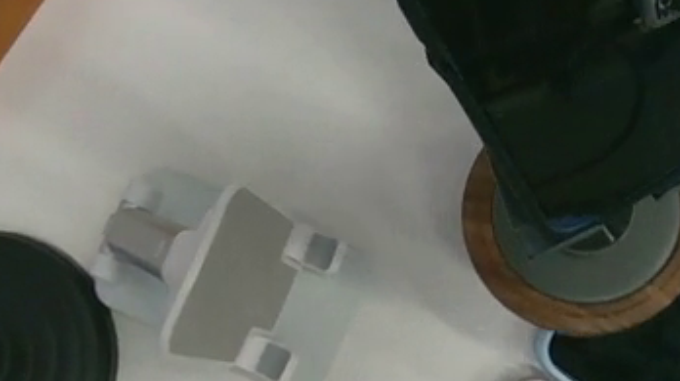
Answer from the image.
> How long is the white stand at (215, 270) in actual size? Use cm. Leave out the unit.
10.9
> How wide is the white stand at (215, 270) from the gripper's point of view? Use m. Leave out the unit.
0.061
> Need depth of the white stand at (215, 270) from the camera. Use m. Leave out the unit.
0.283
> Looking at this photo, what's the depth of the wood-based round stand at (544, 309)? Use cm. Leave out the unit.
32.2
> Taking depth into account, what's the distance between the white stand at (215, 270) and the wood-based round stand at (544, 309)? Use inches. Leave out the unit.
4.9
